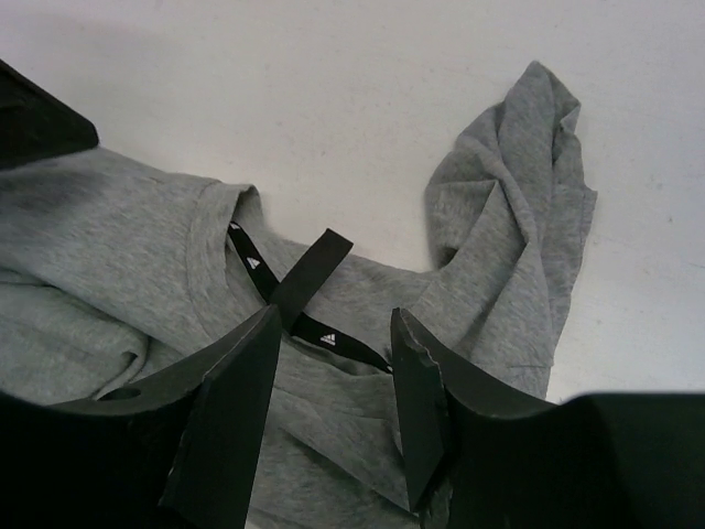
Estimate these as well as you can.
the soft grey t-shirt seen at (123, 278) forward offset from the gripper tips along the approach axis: 5 cm
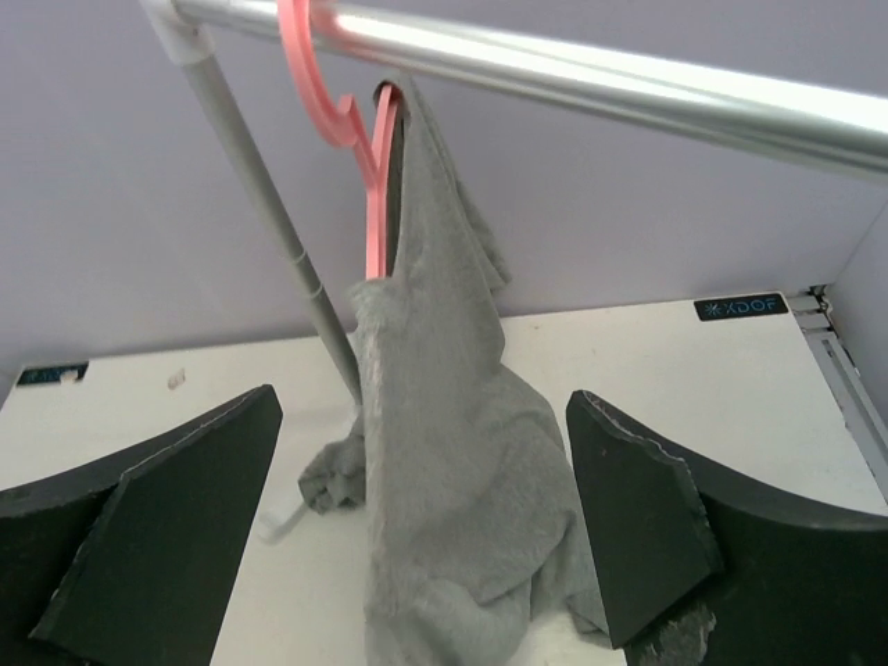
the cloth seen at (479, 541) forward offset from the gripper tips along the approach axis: 9 cm
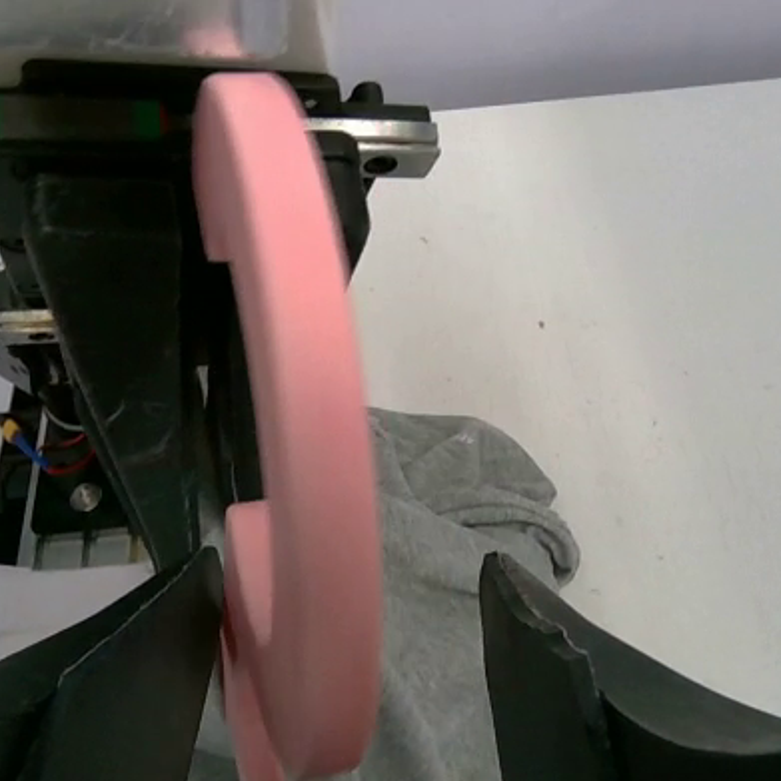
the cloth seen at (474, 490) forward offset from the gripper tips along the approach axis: 20 cm
